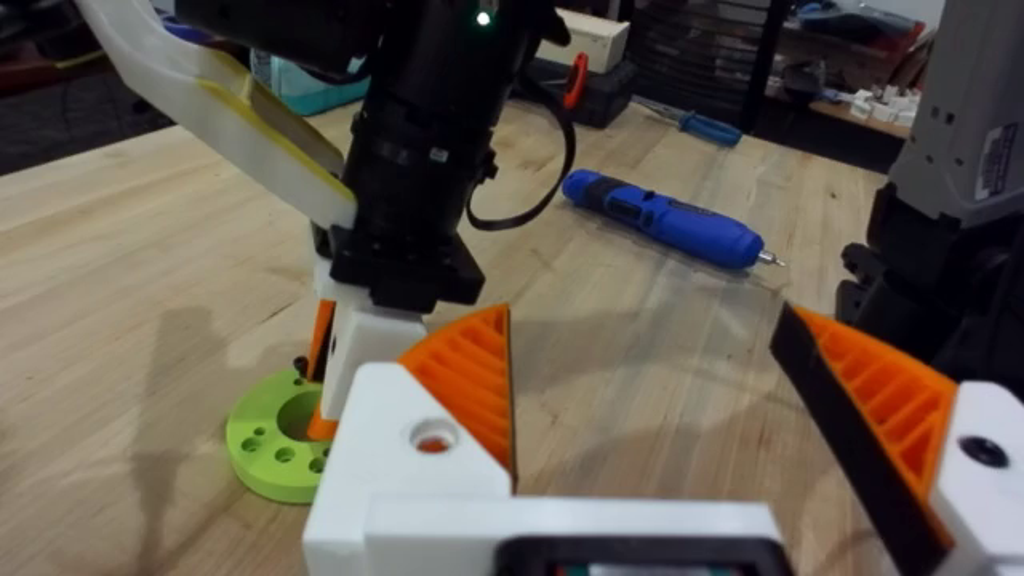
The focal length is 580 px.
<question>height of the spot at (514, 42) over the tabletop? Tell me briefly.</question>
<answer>It's 22.4 cm up.</answer>
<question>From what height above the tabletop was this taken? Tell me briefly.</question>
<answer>The camera is at 27.5 cm.</answer>
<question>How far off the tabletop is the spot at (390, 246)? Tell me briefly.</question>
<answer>It's 14.3 cm up.</answer>
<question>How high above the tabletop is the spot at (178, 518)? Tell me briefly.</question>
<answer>Its height is 0.0 cm.</answer>
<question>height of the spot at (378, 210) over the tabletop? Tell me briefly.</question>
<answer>Its height is 15.6 cm.</answer>
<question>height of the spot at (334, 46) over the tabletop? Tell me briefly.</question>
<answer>Its height is 21.5 cm.</answer>
